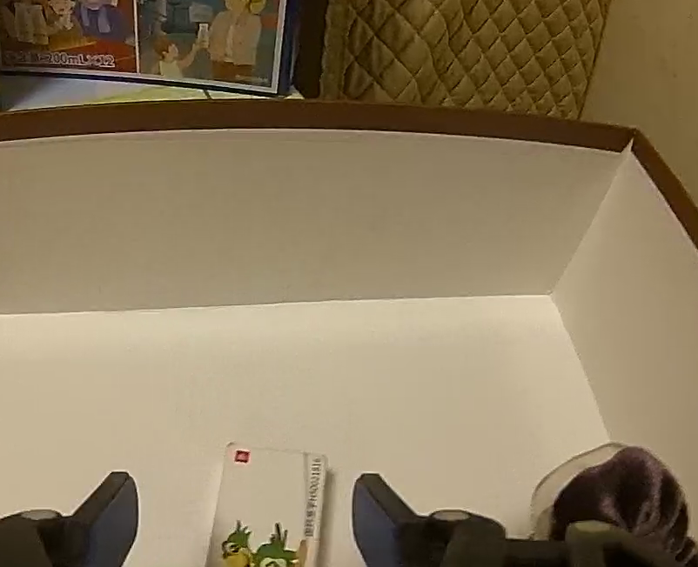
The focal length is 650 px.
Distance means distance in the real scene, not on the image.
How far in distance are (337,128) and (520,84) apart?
532 mm

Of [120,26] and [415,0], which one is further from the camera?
[415,0]

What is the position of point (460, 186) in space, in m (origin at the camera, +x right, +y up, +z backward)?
(0.050, 0.043, -0.284)

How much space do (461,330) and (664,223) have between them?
119 millimetres

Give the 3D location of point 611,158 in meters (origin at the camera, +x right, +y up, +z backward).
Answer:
(0.124, 0.059, -0.285)

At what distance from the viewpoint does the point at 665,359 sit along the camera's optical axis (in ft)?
0.87

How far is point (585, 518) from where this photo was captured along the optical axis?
14.8cm

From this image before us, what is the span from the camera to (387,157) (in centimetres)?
26.4

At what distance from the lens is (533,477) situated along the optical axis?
284 mm

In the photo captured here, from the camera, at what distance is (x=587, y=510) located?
14.9cm

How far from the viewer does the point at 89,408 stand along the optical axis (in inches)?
10.44

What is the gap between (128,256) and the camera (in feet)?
0.90

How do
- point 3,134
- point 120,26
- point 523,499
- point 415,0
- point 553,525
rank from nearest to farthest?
point 553,525, point 3,134, point 523,499, point 120,26, point 415,0

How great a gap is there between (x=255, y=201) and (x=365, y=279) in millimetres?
77

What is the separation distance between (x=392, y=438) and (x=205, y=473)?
84mm

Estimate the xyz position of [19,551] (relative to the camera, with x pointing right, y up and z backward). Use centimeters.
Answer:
(-4.7, -3.9, -7.9)

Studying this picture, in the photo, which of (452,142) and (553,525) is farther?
(452,142)

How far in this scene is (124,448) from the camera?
0.844ft

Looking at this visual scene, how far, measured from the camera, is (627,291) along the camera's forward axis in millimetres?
293

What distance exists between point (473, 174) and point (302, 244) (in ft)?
0.27

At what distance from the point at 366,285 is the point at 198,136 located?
0.12m

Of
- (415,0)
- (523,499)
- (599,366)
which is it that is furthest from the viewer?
(415,0)

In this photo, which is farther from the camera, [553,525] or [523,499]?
[523,499]
